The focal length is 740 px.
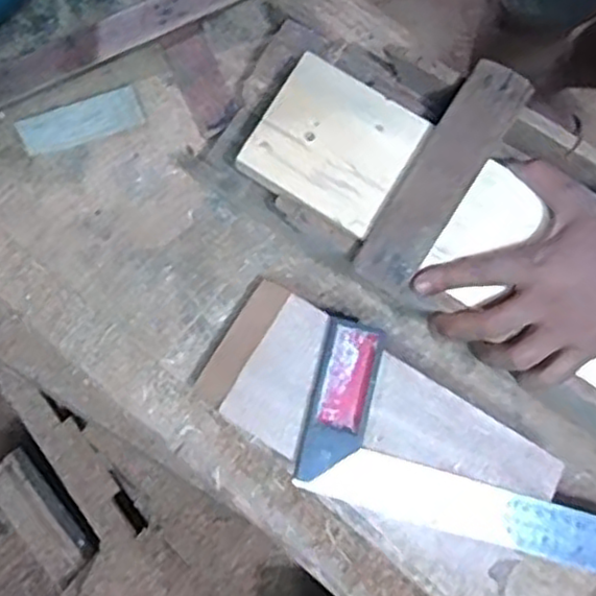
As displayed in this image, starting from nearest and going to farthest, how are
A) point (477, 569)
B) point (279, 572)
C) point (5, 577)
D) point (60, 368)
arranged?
point (477, 569), point (60, 368), point (279, 572), point (5, 577)

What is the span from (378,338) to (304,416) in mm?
80

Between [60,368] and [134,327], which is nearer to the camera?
[134,327]

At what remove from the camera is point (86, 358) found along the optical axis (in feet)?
2.064

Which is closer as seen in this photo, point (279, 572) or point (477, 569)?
point (477, 569)

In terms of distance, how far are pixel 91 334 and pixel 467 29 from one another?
0.984m

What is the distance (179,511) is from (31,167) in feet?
1.783

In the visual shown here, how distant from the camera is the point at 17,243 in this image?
621 millimetres

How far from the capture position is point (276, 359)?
1.872 ft

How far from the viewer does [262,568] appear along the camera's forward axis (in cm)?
94.8

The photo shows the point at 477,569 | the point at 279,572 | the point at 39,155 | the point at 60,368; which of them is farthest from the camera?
the point at 279,572

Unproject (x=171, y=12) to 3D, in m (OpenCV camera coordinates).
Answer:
(-0.112, -0.253, 0.624)

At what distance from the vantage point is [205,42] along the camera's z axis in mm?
647

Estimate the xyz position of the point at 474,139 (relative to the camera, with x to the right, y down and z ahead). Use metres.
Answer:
(0.128, -0.117, 0.544)

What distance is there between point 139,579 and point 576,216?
0.766 m

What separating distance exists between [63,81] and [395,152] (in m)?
0.298

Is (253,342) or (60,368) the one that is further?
(60,368)

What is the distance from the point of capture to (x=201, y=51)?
646 mm

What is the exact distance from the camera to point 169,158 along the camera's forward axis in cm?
63.4

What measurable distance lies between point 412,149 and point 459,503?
0.846 ft

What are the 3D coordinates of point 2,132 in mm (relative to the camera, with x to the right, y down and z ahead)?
(-261, -146, 625)

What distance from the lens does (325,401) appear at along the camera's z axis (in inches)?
22.28

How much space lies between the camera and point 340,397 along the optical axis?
1.849 feet
